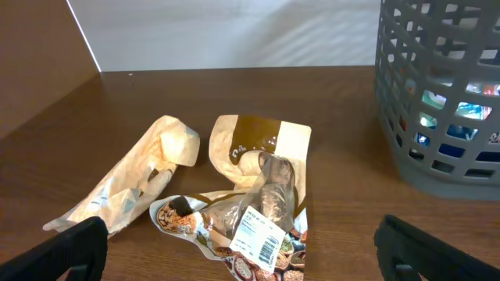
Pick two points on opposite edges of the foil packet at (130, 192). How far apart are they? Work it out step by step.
True size ≈ 6.0 cm
Edge pixels: (110, 171), (145, 208)
Size in pixels = sqrt((145 - 110)^2 + (208 - 171)^2) = 51 px
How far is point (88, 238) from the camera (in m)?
0.076
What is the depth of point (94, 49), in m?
0.653
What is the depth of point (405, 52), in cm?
28.6
